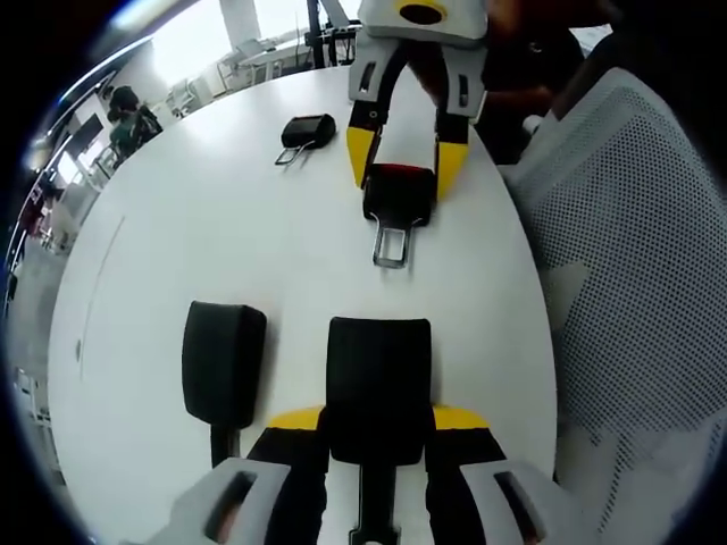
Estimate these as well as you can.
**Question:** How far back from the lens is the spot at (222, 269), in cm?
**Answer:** 16.3 centimeters.

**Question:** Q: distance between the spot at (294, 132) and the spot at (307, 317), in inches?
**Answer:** 7.6 inches.

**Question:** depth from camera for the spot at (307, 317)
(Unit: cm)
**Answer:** 14.6 centimeters.

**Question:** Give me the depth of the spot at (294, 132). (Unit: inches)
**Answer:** 7.9 inches.

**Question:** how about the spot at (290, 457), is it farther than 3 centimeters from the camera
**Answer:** Yes.

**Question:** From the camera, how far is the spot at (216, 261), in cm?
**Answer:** 16.7 centimeters.

